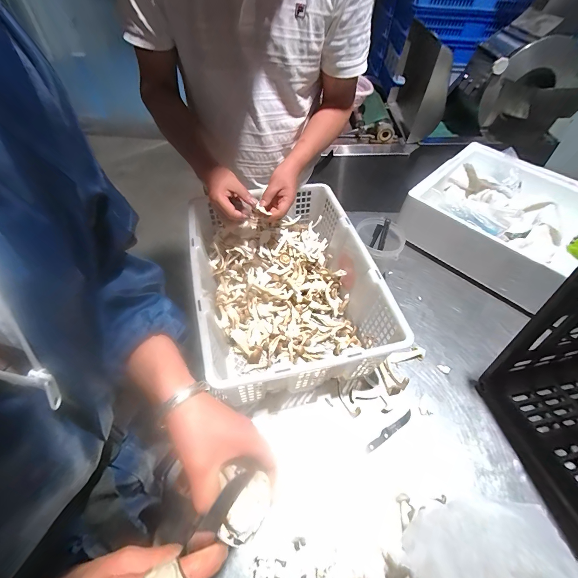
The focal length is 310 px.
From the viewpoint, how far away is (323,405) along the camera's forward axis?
2.029 ft

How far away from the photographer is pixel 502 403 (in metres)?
0.64

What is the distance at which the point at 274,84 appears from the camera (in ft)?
2.24

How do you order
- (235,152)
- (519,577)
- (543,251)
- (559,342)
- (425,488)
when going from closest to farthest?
(519,577), (425,488), (559,342), (235,152), (543,251)

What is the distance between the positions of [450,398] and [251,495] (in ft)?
1.76

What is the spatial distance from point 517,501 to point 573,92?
2.05m

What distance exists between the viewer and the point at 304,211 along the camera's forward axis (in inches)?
33.93

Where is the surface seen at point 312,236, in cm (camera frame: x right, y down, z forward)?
(6.3, -14.3, 83.4)

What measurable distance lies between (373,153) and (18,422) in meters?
1.43

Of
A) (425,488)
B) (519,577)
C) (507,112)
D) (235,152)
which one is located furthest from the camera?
(507,112)

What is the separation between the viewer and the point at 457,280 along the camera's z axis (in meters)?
0.88

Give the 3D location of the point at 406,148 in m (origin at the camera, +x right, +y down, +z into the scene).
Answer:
(0.550, -0.655, 1.426)

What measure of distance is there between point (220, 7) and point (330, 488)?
0.91 meters

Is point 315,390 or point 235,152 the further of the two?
point 235,152

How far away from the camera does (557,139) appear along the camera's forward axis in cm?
170.5

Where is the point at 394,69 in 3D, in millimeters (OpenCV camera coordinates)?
(792, -1645, 2288)

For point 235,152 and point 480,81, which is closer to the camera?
point 235,152

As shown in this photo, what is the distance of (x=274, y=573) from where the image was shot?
1.467 feet

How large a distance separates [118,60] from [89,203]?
0.61 m

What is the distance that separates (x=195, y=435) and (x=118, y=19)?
31.49 inches

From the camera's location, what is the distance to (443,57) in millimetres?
1581

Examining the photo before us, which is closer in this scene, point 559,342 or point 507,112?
point 559,342

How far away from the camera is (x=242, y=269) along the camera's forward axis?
741 mm
